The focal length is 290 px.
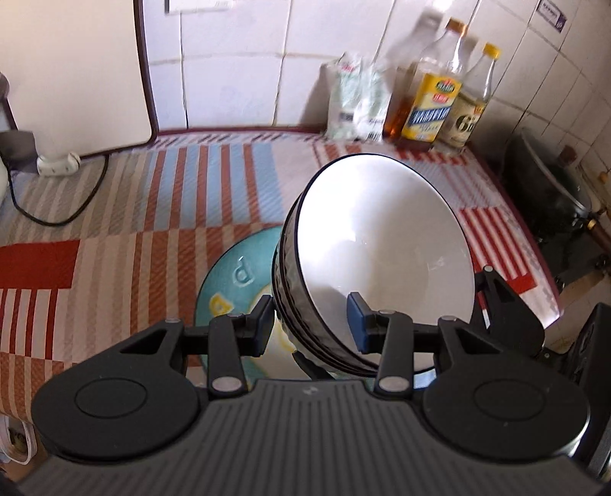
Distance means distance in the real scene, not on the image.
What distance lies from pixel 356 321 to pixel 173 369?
0.228 ft

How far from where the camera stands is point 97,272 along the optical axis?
0.874ft

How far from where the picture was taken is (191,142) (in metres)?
0.405

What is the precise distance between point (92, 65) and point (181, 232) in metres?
0.271

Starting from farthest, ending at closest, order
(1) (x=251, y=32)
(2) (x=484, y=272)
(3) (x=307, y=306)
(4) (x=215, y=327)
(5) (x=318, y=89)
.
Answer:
(5) (x=318, y=89), (1) (x=251, y=32), (2) (x=484, y=272), (3) (x=307, y=306), (4) (x=215, y=327)

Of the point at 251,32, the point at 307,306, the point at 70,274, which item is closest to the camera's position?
the point at 307,306

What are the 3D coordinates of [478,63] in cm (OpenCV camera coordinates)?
(30.2, -30.7, 36.9)

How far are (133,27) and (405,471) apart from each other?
0.429m

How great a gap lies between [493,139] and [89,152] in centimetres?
86.1

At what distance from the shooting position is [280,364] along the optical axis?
9.24 inches

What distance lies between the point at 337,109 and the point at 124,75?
32.4 centimetres

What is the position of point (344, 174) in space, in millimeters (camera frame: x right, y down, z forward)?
(20, -34, 150)

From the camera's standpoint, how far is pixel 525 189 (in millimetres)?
456

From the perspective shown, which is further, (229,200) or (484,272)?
(229,200)

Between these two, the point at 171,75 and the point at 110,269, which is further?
the point at 171,75

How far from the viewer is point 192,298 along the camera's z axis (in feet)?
0.910

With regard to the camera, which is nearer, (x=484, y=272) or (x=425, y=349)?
(x=425, y=349)

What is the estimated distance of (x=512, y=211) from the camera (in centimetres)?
46.4

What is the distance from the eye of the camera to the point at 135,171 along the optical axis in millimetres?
356

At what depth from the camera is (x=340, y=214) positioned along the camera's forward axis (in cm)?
15.7

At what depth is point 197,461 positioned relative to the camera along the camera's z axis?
3.7 centimetres

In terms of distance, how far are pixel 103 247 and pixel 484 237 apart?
0.549m

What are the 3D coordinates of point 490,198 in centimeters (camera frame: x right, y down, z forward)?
(35.2, -7.3, 46.7)
